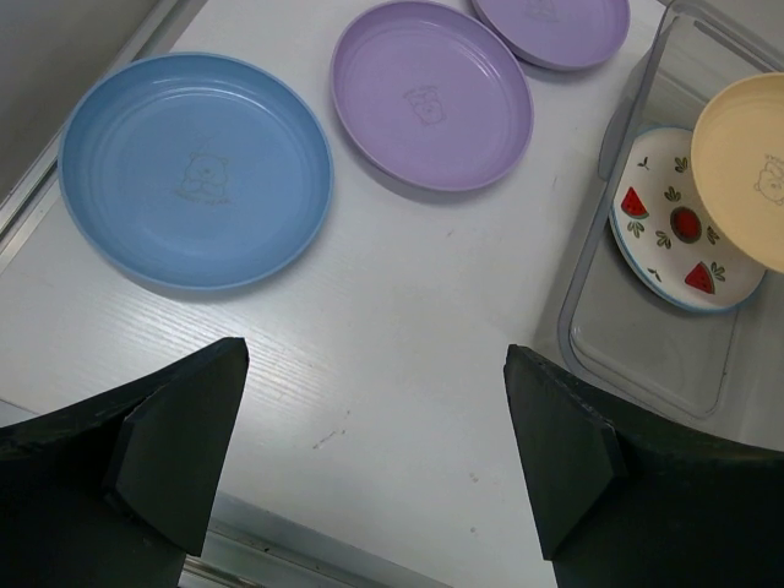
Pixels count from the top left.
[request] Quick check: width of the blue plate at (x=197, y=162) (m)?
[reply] Approx. 0.198 metres.
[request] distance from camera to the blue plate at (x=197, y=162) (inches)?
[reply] Approx. 15.2 inches.
